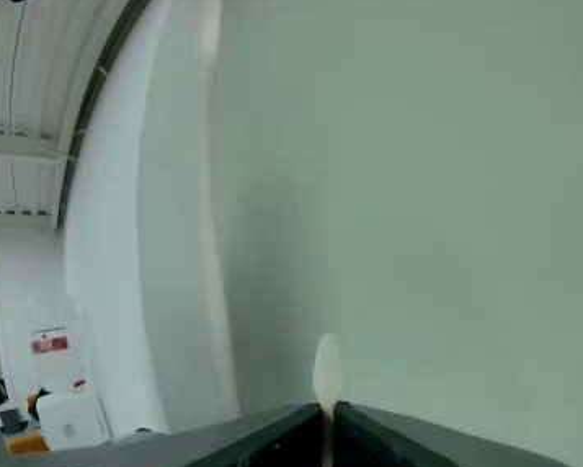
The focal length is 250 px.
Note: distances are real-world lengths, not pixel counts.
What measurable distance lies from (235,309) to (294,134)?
33.6cm

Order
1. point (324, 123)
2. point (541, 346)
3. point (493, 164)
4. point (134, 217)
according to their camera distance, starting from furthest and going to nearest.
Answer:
point (134, 217)
point (324, 123)
point (493, 164)
point (541, 346)

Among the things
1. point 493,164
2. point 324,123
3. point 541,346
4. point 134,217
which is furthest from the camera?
point 134,217

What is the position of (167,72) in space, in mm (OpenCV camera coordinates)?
(-312, -405, 561)

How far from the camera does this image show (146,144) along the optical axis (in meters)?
0.486

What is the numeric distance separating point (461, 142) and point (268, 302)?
368mm

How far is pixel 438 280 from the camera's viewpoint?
0.807 feet

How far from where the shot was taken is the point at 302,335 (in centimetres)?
35.7

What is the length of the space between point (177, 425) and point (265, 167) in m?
0.498

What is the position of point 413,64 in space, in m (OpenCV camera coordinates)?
(0.160, -0.245, 0.297)

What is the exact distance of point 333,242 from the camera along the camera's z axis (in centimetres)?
34.2

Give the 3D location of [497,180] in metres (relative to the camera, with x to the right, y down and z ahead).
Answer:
(0.221, -0.069, 0.219)

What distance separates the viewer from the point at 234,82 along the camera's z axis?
22.43 inches

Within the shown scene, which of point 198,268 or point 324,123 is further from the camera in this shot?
point 198,268

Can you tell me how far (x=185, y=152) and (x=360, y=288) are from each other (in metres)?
0.484

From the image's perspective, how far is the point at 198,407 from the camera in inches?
15.65

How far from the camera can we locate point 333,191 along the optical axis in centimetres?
35.3

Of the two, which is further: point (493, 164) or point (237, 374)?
point (237, 374)

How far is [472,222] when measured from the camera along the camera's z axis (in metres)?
0.231

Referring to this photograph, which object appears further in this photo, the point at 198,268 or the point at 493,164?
the point at 198,268

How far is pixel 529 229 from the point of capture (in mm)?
190

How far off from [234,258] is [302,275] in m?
0.172

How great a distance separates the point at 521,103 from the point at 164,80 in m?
0.695
